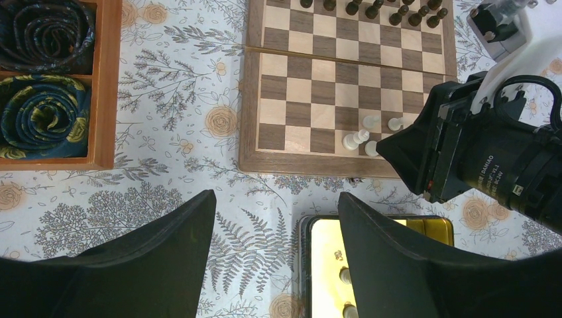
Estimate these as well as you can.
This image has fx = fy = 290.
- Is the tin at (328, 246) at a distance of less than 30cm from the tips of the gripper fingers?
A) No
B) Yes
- B
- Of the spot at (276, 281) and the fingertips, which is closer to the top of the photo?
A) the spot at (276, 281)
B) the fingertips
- B
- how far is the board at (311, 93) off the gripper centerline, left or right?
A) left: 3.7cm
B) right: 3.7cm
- B
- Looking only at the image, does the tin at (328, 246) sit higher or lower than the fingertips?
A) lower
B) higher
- A
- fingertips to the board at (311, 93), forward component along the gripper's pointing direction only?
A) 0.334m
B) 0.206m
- B
